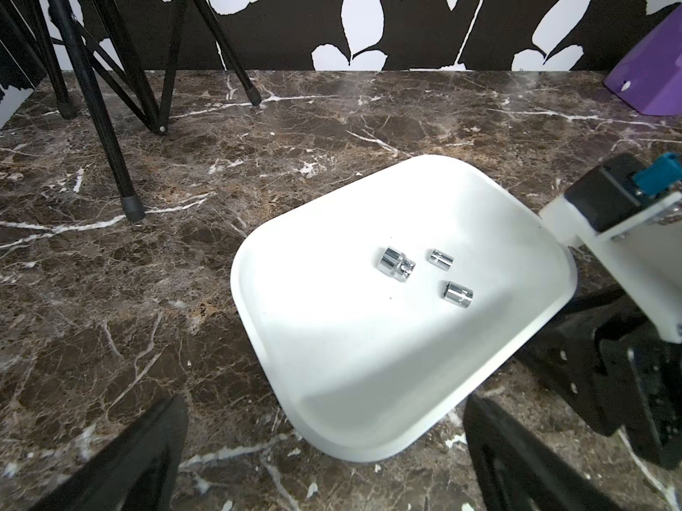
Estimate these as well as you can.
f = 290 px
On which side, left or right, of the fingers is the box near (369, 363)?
right
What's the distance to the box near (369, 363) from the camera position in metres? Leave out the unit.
0.227
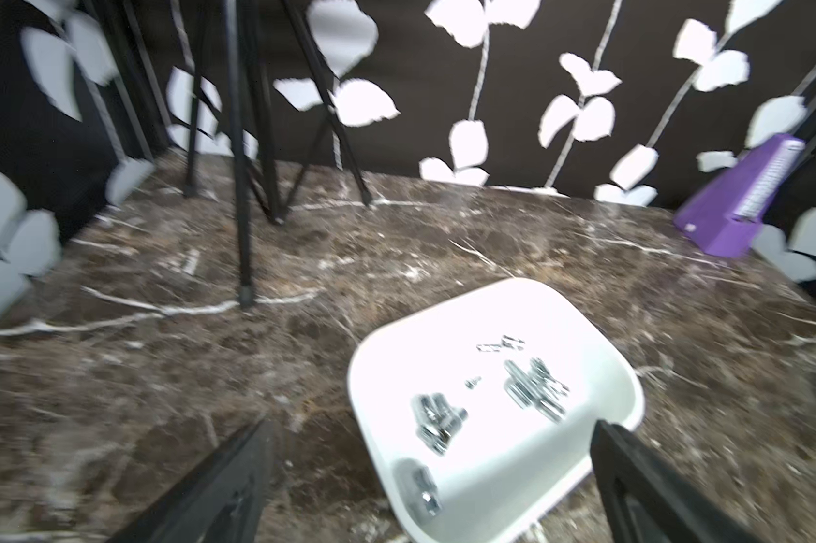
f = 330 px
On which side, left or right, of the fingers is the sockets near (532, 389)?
right
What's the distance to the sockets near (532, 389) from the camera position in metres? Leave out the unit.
0.336
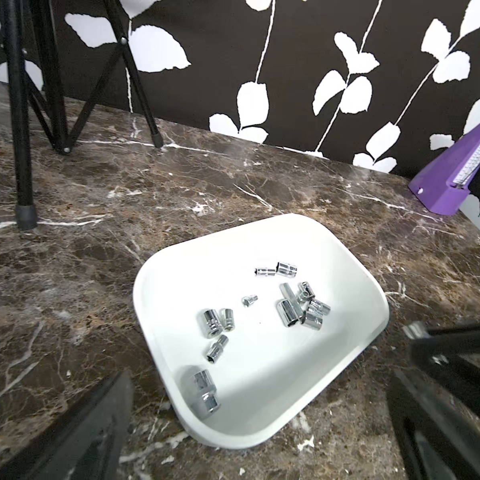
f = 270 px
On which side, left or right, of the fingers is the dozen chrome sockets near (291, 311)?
right
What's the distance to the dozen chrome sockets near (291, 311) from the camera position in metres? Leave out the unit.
0.311
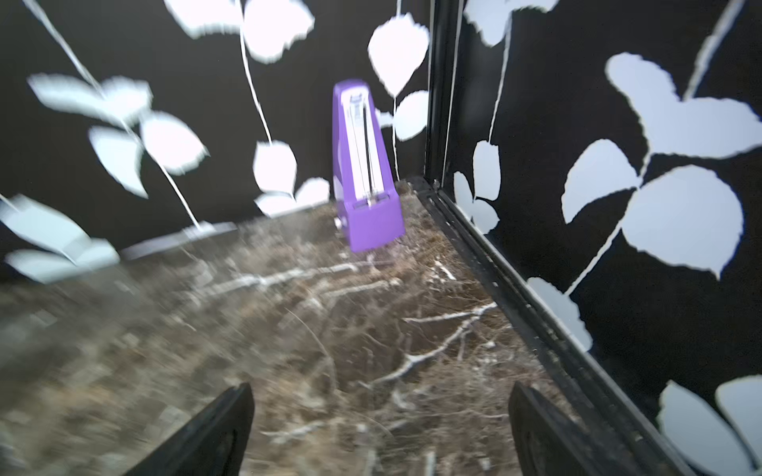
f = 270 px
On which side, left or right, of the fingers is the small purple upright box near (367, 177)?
left
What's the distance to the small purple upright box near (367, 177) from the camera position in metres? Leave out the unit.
0.348
